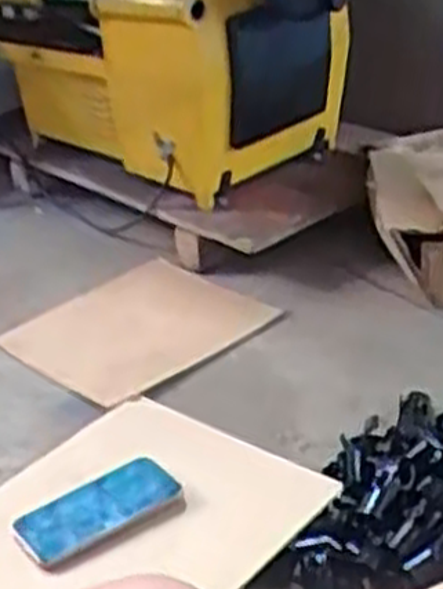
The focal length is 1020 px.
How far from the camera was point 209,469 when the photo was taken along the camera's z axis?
0.940m

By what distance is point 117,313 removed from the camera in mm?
1403

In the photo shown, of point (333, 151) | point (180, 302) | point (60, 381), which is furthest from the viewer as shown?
point (333, 151)

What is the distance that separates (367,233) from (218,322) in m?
0.261

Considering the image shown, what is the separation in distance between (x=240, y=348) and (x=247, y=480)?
43.0 cm

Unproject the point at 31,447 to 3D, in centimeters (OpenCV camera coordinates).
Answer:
(-22.1, 17.8, 116.6)

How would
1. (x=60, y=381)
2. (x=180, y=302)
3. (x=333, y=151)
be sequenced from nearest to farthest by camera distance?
(x=60, y=381) < (x=180, y=302) < (x=333, y=151)

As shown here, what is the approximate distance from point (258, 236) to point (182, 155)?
0.170 meters

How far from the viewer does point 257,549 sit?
2.874 ft

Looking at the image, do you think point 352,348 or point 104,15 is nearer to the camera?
point 352,348

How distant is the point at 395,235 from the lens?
4.308ft

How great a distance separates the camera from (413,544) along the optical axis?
36.59 inches

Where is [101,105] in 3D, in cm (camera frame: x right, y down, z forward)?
(-19.4, -30.3, 166.7)

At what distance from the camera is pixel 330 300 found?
4.740ft

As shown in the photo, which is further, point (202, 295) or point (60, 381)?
point (202, 295)

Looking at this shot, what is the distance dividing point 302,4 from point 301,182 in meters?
0.250

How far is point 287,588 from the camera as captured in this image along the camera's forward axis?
0.957 m

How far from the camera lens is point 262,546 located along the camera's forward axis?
877mm

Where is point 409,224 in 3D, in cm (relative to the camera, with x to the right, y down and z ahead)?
(23.4, -8.7, 130.1)

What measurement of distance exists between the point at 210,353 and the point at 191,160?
34.4 centimetres

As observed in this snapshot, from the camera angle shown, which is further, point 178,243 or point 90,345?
point 178,243

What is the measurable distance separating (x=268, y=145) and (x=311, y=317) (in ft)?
1.015

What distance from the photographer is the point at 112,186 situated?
1693mm
